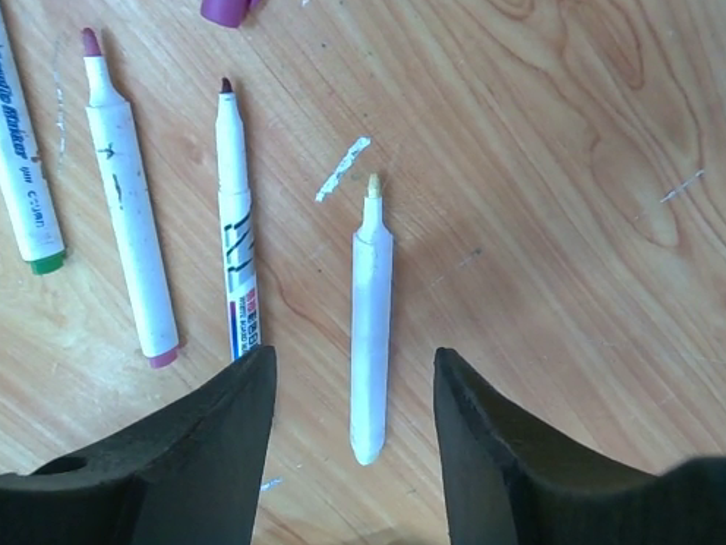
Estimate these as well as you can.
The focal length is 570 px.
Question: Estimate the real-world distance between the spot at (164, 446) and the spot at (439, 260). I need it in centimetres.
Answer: 12.2 centimetres

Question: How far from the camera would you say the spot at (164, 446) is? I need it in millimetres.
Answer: 83 millimetres

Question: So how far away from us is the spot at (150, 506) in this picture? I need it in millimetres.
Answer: 69 millimetres

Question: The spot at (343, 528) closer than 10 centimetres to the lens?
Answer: No

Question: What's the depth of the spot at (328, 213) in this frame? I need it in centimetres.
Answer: 18.6 centimetres

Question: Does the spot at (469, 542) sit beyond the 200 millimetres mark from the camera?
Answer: No

